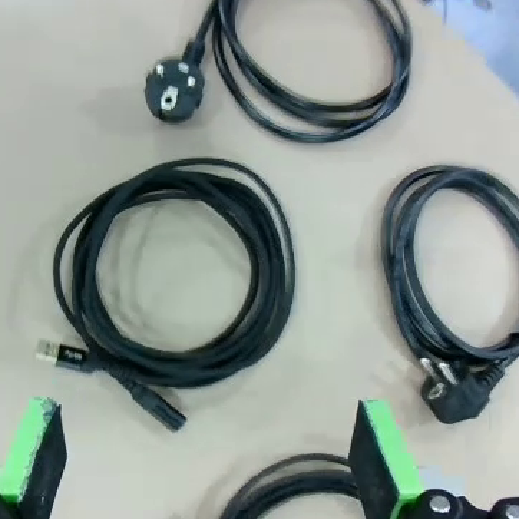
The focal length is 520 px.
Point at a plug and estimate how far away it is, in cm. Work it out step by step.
Pixel: (175, 83)
Edge pixels: (145, 86), (202, 86)
Span in pixels = 202 - 145 = 57 px
True span ≈ 3.4 cm
Depth = focal length · true span / span in pixels = 520 · 3.4 / 57 = 31.0 cm
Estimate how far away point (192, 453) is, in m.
0.306
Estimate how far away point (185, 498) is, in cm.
30.2
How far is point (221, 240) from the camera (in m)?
0.322
